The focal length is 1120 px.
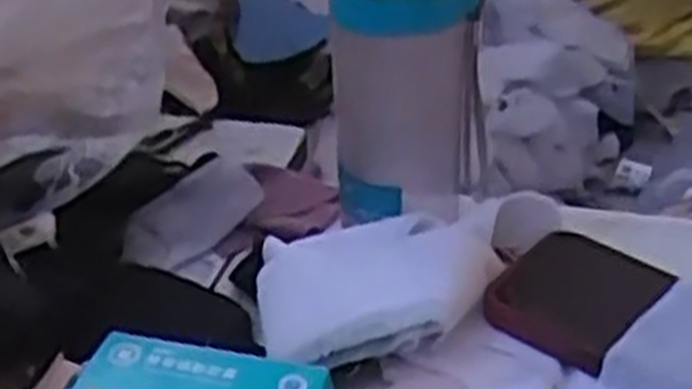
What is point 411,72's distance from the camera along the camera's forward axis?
51.8 cm

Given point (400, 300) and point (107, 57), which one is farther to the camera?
point (107, 57)

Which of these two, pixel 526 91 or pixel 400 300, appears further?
pixel 526 91

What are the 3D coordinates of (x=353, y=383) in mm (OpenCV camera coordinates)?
(3, 84, 493)

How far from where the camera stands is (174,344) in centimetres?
47.9

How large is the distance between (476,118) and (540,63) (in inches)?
36.39

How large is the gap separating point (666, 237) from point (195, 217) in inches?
9.98

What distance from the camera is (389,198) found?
0.547 metres

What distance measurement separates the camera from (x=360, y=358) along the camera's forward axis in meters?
0.485

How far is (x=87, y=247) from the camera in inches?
22.56

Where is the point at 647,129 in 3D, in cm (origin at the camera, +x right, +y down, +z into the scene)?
(44.1, -9.5, 163.5)

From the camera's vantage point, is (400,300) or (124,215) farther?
(124,215)

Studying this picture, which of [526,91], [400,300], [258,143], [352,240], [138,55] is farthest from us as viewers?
[526,91]

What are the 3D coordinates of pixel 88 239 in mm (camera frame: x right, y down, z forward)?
(-132, 23, 579)

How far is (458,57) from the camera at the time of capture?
516 mm

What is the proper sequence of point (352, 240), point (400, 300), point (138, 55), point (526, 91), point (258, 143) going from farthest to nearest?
point (526, 91), point (258, 143), point (138, 55), point (352, 240), point (400, 300)

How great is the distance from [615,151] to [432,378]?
45.49 inches

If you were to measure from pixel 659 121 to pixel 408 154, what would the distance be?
1.174m

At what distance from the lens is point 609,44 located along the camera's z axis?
1.613 metres

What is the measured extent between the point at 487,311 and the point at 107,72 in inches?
9.43

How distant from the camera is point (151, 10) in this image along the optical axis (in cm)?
61.3

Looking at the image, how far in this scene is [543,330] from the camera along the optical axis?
50.4cm

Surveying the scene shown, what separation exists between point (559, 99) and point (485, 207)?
0.951 meters
